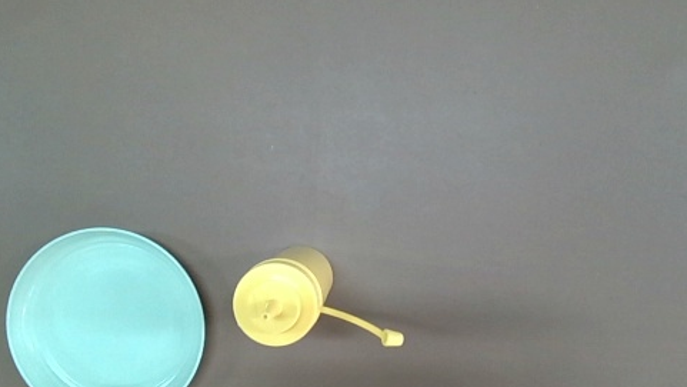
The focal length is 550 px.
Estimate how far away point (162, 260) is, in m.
0.547
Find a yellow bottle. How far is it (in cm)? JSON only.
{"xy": [279, 297], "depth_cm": 39.2}
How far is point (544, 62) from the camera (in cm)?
54.1
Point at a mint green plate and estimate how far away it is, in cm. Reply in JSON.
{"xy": [104, 306], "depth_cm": 55.9}
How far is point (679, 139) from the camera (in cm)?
54.5
